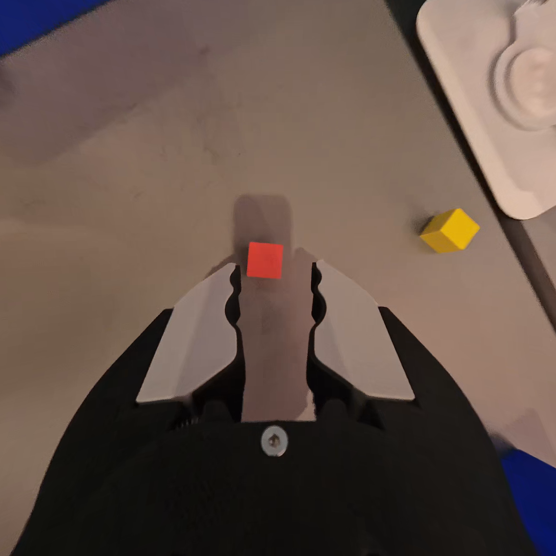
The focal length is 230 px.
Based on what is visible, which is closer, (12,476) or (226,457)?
(226,457)

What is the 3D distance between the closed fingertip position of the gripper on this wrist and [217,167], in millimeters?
109

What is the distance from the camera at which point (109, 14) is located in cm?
18.5

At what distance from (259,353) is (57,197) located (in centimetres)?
19.8

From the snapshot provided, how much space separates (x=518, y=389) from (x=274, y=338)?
23.9 cm

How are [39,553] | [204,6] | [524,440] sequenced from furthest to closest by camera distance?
[524,440]
[204,6]
[39,553]

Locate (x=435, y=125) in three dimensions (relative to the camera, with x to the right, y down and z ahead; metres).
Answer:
(0.147, -0.142, 0.218)

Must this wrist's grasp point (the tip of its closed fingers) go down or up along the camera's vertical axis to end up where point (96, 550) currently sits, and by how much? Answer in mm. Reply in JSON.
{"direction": "down", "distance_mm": 50}

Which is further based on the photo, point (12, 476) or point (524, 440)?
point (524, 440)

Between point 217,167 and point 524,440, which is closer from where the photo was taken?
point 217,167

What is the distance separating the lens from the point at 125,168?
0.606 ft

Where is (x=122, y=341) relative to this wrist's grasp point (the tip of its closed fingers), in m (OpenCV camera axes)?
(-0.120, 0.056, 0.036)

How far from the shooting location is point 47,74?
7.05 inches

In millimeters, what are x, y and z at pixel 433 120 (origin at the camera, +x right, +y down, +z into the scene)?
(146, -147, 218)

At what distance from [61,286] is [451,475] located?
0.788 feet

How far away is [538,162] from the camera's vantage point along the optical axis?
226mm

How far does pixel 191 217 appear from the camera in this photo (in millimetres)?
190

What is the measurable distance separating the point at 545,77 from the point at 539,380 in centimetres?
28.9

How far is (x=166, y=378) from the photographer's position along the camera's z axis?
0.221 ft

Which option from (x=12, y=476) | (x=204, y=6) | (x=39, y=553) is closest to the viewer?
(x=39, y=553)

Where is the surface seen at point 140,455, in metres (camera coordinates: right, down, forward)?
(-0.028, 0.037, 0.048)

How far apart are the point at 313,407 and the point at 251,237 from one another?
0.154m

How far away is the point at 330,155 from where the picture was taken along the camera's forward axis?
0.674 feet

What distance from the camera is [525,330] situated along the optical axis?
0.224 meters

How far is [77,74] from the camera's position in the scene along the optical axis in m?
0.182

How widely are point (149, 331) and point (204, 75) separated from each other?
8.58 inches

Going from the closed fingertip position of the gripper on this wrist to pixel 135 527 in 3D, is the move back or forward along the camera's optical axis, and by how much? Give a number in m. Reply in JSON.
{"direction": "back", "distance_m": 0.106}
